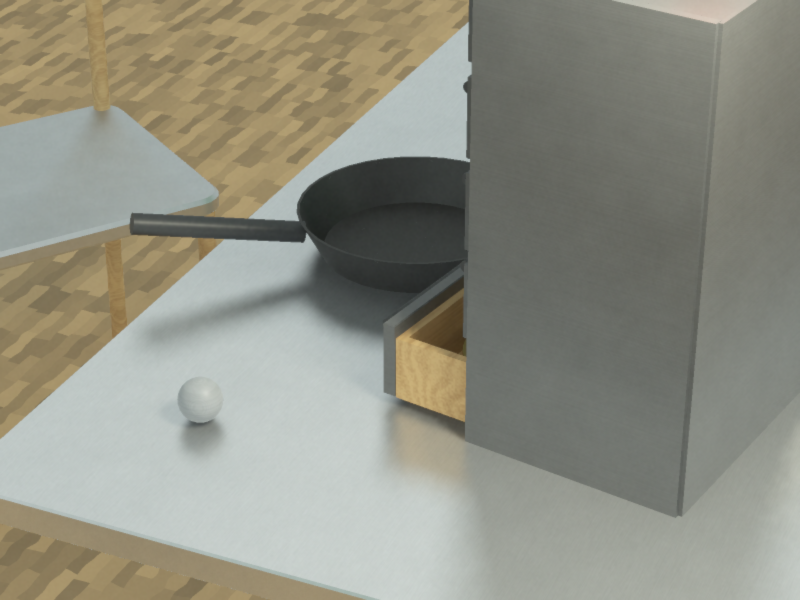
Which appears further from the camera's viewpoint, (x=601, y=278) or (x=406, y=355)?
(x=406, y=355)

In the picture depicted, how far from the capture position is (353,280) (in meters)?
1.960

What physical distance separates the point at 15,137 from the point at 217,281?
52.99 inches

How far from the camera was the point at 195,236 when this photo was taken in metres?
1.944

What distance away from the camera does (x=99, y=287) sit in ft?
12.232

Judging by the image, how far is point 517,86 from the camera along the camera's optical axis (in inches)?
60.18

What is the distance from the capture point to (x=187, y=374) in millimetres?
1811

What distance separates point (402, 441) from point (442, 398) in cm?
5.2

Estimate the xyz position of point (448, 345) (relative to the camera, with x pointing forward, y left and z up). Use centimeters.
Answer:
(179.9, -4.4, -4.1)

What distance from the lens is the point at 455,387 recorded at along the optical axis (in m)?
1.716

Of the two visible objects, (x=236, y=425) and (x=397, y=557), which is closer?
(x=397, y=557)

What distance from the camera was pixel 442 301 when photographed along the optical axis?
1.784 m

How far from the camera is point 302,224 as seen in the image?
77.61 inches

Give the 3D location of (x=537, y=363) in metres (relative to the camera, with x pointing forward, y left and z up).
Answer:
(1.632, -0.112, -0.052)

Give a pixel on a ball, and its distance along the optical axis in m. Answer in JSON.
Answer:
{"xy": [200, 399], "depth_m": 1.716}

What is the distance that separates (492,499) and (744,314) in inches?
10.00

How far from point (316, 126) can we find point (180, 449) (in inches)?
106.46

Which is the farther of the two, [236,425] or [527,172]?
[236,425]
